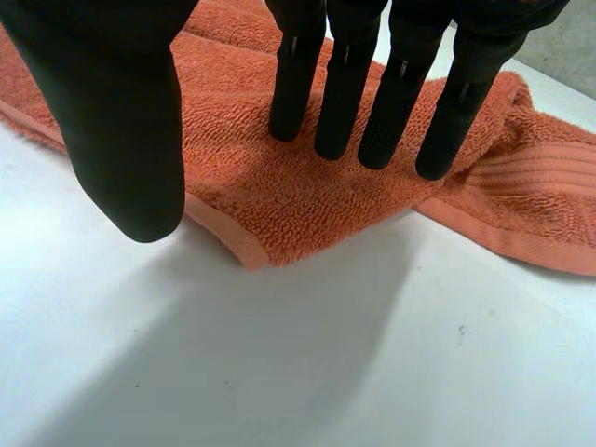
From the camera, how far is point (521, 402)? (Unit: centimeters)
Around 15.1 cm.
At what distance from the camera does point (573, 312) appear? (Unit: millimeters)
Around 195 mm.
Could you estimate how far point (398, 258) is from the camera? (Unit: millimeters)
Around 185 mm.
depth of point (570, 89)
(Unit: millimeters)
Around 560 mm.
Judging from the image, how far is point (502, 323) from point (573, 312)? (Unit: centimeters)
Around 5.2 cm.
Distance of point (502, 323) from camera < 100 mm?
No.
